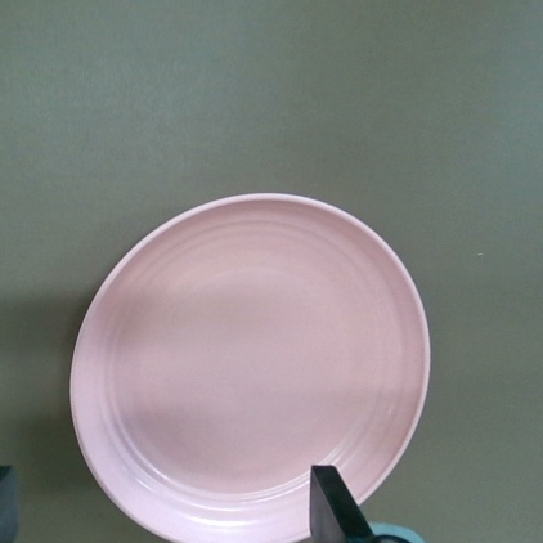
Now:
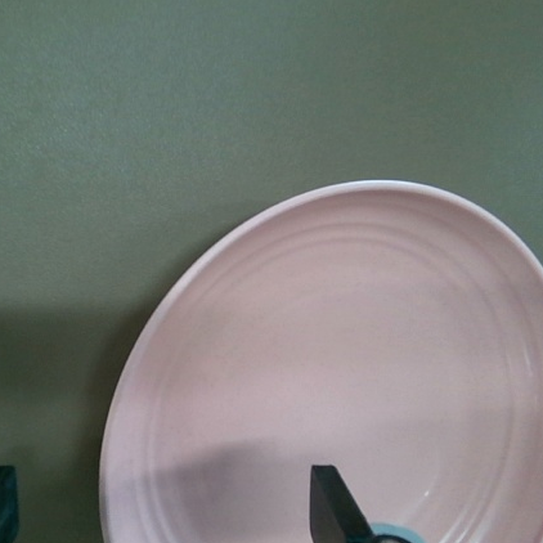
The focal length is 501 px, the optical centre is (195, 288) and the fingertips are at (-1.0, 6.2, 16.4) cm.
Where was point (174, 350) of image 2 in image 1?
[118, 320]
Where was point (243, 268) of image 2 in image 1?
[167, 257]
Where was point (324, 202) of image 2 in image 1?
[227, 208]
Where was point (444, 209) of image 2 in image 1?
[325, 215]
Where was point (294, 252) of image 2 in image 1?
[208, 243]
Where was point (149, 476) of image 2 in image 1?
[116, 416]
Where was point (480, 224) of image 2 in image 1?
[356, 230]
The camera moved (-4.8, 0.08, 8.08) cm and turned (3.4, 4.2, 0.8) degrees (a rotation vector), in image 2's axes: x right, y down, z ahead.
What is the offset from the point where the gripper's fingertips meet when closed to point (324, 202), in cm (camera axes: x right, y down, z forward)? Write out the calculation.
In image 1: (227, 208)
Lens distortion: small
Without the rotation = (227, 208) rotated by (-3.4, -4.2, -0.8) degrees = (189, 238)
Shift in x = 189 - 324 = -135 px
Pixels from centre = 189 - 195 = -6 px
Depth = (focal length * move right - pixels from centre * move ahead) / shift = (501 * (-4.8) - (-6) * 8.08) / (-135) = (-2404.8 - (-48.48)) / (-135) = -2356.32 / (-135) = 17.5 cm
Right of the camera = (x - centre x) * depth / focal length = (324 - 195) * 17.5 / 501 = 4.5 cm
Down from the camera = (y - centre y) * depth / focal length = (202 - 288) * 17.5 / 501 = -3.0 cm
From the fingertips = (right, down, depth) - fingertips = (4.5, -3.0, 17.5) - (-1.0, 6.2, 16.4) = (5.5, -9.2, 1.1) cm
Is that point where the fingertips would close? no
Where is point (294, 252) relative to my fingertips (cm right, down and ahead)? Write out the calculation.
In image 1: (208, 243)
Lens distortion: small
Without the rotation = (208, 243) rotated by (-3.4, -4.2, -0.8) degrees = (171, 273)
Shift in x = 171 - 294 = -123 px
Pixels from centre = 171 - 195 = -24 px
Depth = (focal length * move right - pixels from centre * move ahead) / shift = (501 * (-4.8) - (-24) * 8.08) / (-123) = (-2404.8 - (-193.92)) / (-123) = -2210.88 / (-123) = 18.0 cm
Right of the camera = (x - centre x) * depth / focal length = (294 - 195) * 18.0 / 501 = 3.6 cm
Down from the camera = (y - centre y) * depth / focal length = (252 - 288) * 18.0 / 501 = -1.3 cm
From the fingertips = (right, down, depth) - fingertips = (3.6, -1.3, 18.0) - (-1.0, 6.2, 16.4) = (4.6, -7.5, 1.6) cm
Is that point where the fingertips would close? no
